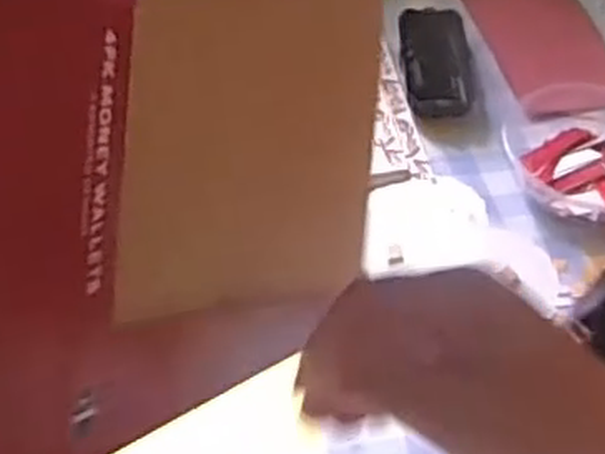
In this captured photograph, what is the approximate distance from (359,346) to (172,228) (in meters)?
0.140

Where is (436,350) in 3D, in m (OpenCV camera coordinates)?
(0.046, 0.042, 0.319)

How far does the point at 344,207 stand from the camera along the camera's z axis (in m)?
0.470

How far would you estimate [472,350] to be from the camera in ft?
1.032

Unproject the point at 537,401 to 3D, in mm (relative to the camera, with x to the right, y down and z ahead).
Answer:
(78, 57, 308)

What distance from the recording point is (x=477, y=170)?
2.123 ft

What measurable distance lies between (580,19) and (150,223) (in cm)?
47.0

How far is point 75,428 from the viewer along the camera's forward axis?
0.292m

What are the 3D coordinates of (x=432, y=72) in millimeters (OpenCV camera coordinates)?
(101, -119, 703)

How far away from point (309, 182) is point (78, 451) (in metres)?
0.202

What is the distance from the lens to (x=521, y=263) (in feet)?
1.945

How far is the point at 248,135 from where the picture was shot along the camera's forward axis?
1.458 ft

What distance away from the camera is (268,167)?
1.471ft

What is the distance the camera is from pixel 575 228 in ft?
2.011

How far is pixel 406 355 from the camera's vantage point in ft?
1.057
